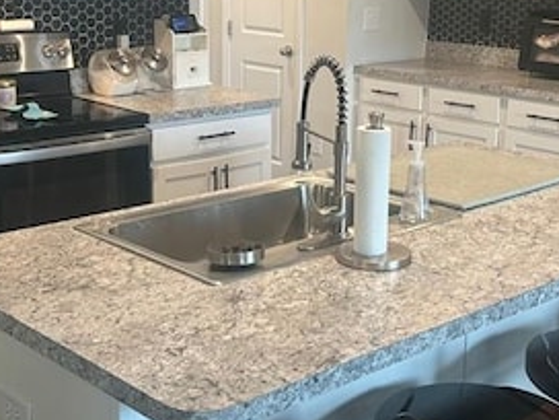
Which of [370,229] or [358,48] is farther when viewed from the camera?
[358,48]

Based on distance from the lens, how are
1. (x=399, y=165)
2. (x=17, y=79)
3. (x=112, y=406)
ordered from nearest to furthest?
(x=112, y=406), (x=399, y=165), (x=17, y=79)

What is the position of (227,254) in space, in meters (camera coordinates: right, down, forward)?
(-0.11, 0.09, 2.01)

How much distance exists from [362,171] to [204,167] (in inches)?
82.2

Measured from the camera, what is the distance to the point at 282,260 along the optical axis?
2070 mm

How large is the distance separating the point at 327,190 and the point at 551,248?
64cm

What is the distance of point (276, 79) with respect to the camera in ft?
18.8

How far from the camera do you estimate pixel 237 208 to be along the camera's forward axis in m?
2.46

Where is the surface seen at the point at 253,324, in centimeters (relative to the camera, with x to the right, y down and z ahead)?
(-4, 20, 170)

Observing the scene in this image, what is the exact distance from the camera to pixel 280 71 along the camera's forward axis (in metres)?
5.68

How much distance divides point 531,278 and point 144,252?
2.67 ft

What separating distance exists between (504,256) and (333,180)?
538 mm

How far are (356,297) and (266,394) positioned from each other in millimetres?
442

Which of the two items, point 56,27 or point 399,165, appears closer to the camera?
point 399,165

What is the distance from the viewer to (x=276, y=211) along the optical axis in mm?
2529

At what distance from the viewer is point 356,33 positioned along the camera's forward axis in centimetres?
526

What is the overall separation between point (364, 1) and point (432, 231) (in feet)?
10.6

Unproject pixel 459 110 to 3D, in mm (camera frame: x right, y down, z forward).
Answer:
(923, -512, 4856)

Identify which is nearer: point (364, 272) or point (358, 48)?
point (364, 272)

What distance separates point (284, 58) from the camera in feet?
18.4

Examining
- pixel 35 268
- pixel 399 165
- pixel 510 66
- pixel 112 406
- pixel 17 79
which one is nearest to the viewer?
pixel 112 406

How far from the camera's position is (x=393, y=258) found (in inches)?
79.9

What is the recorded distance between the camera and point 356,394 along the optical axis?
2028mm
